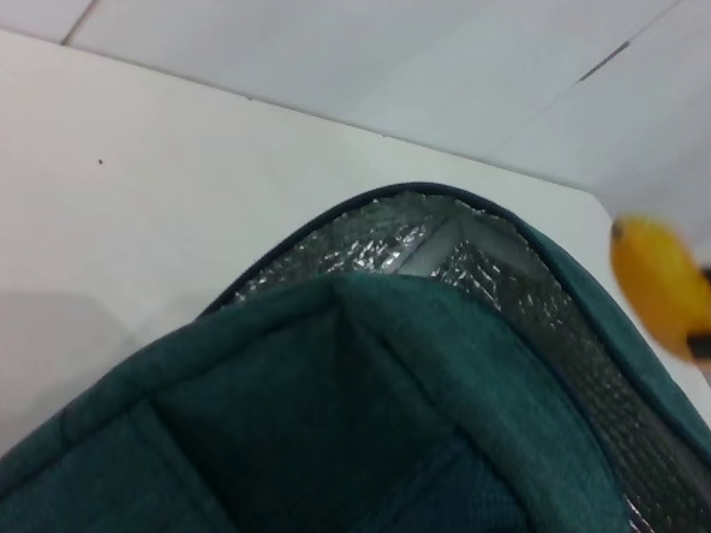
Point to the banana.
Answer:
(669,294)

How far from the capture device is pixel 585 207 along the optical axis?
2.774 feet

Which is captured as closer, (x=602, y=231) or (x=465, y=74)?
(x=465, y=74)

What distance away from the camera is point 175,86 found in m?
0.468

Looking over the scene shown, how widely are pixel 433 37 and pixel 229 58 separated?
130mm

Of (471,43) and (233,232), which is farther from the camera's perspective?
(471,43)

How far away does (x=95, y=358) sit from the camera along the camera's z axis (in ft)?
1.094

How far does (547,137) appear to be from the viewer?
719 millimetres

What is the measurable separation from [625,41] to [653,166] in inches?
11.22

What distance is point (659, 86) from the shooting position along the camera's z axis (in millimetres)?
716

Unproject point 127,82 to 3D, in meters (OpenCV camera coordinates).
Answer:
(-0.114, -0.092, 0.440)

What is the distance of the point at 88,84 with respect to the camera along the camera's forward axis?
1.372 ft

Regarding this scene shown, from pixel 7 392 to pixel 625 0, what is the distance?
460mm

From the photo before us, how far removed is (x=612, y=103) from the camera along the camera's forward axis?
0.710 metres

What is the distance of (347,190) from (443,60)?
10.5 cm

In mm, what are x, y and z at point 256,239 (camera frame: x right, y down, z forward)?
(-51, -14, 447)

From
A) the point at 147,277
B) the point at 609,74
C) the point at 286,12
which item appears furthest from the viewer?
the point at 609,74

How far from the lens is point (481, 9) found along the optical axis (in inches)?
20.54
